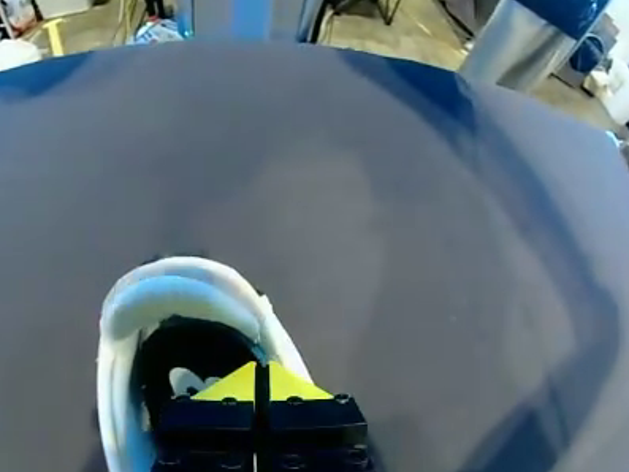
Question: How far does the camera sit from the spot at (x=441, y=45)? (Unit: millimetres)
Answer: 1877 mm

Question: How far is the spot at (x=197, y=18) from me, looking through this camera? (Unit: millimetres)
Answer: 563 mm

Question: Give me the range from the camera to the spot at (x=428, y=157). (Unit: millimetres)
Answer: 297 mm

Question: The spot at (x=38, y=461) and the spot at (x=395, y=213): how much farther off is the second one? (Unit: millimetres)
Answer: 137 mm

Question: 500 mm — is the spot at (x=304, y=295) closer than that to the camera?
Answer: Yes

